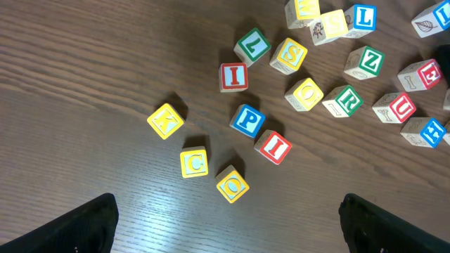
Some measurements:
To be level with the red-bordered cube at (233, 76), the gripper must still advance 189 mm.
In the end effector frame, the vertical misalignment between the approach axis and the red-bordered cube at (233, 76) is 8 mm up.
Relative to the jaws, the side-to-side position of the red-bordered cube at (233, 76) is 8 mm to the right.
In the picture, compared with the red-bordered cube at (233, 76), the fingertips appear lower.
